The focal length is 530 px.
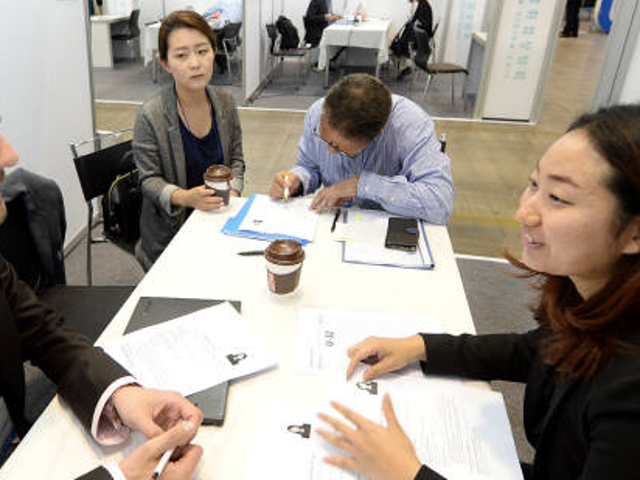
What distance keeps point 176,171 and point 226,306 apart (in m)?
1.18

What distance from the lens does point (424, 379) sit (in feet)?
3.88

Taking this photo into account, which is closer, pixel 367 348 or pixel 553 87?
pixel 367 348

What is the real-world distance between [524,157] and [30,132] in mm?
4188

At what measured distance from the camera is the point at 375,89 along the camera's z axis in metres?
1.97

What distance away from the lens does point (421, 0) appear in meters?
7.01

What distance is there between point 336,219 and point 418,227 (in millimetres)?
280

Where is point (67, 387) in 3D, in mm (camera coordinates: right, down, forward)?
(-524, 305, 1061)

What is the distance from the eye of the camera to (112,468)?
32.7 inches

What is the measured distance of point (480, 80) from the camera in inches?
232

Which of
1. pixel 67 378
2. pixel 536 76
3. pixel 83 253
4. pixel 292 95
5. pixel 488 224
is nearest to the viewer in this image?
pixel 67 378

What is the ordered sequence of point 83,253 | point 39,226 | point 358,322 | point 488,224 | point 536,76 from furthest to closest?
point 536,76 > point 488,224 > point 83,253 > point 39,226 > point 358,322

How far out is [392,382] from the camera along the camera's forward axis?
3.80 feet

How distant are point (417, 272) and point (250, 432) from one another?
0.78 metres

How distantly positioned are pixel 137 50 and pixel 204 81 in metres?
7.63

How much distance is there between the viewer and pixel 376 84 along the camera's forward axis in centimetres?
200

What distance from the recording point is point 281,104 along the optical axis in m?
6.63

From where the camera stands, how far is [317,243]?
68.0 inches

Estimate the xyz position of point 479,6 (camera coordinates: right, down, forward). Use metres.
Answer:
(2.19, -3.25, 7.53)

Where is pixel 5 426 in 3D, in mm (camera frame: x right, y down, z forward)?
(-845, 500, 1361)

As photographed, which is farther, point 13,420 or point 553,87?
point 553,87

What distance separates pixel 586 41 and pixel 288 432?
1454cm

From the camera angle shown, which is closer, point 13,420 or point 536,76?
point 13,420
